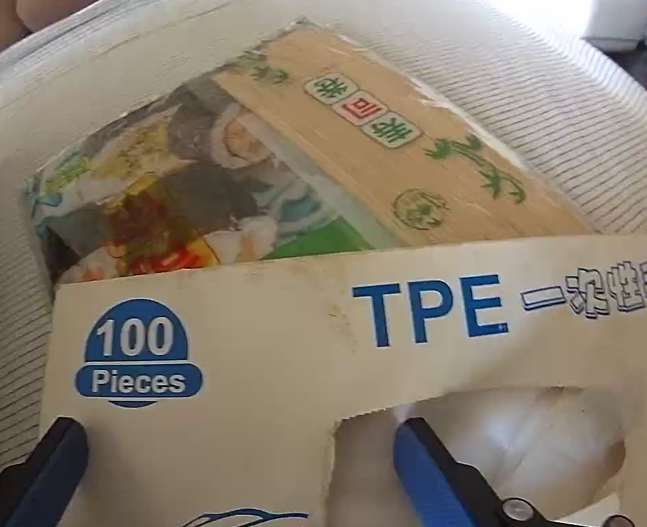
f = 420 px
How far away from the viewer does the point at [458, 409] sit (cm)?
10.6 centimeters

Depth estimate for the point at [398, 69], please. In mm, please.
217 millimeters

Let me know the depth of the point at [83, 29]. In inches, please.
11.6 inches

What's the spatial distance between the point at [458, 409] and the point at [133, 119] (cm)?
22.0 centimeters

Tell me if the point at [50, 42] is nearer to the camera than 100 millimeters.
no

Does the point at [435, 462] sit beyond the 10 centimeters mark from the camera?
no

